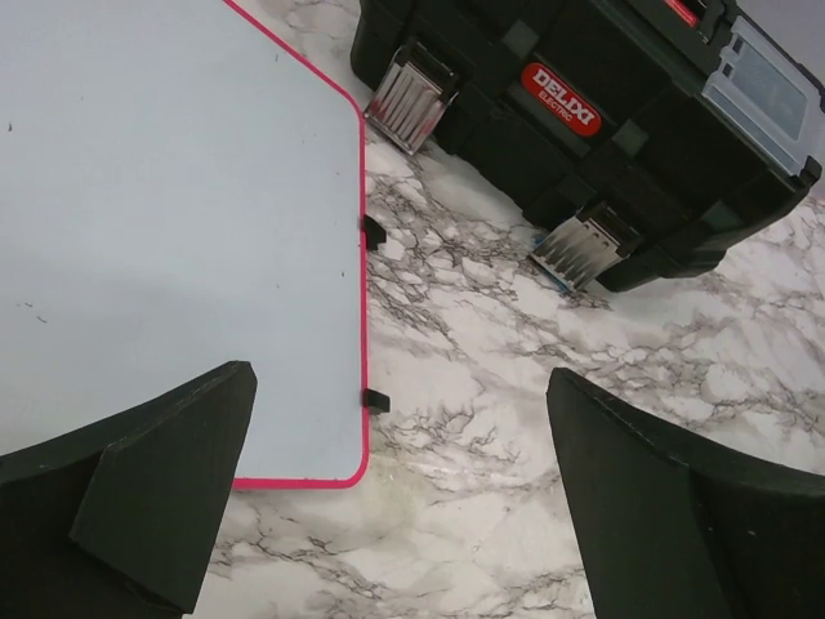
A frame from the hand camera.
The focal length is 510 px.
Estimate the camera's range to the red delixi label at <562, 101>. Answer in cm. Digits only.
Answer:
41.7
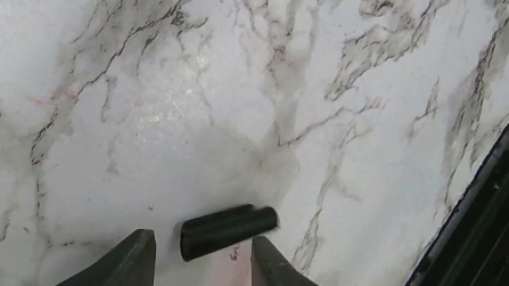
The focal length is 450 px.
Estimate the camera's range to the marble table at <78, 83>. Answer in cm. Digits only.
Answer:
15.0
